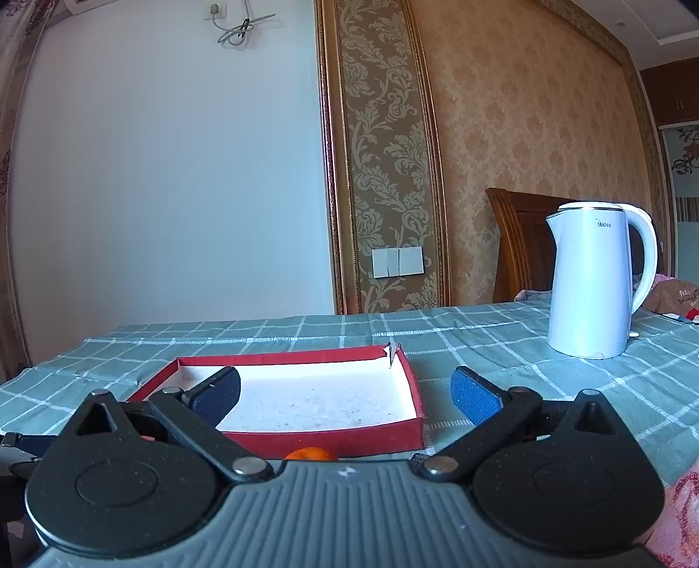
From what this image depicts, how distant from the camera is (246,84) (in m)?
0.897

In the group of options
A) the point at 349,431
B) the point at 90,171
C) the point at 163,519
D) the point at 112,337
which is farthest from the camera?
the point at 90,171

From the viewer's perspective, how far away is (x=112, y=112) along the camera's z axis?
833 millimetres

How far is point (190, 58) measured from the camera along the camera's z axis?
852 millimetres

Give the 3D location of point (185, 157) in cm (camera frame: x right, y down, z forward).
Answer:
(-53.2, -44.6, 90.6)

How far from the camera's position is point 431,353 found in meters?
0.483

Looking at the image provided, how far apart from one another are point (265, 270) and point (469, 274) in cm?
71.3

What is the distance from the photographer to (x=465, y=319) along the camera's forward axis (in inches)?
25.32

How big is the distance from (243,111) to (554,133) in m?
1.366

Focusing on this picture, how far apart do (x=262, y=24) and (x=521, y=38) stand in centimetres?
127.3

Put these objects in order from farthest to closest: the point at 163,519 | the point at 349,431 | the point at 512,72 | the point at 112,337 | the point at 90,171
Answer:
the point at 512,72 > the point at 90,171 > the point at 112,337 > the point at 349,431 > the point at 163,519

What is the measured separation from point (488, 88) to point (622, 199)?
3.589ft

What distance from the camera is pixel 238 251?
966 mm

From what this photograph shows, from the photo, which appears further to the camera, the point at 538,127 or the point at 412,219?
the point at 538,127

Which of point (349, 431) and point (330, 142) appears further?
point (330, 142)

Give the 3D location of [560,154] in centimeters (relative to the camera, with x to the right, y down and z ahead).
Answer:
(100.7, -66.4, 120.5)

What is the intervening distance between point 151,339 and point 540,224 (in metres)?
1.330

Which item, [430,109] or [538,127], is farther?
[538,127]

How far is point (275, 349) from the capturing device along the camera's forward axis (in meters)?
0.562

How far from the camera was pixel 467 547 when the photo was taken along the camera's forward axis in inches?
1.41

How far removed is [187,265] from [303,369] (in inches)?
28.23

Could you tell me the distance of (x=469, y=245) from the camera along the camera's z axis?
112.3cm

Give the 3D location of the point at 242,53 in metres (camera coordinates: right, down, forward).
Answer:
(-0.374, -0.851, 0.876)
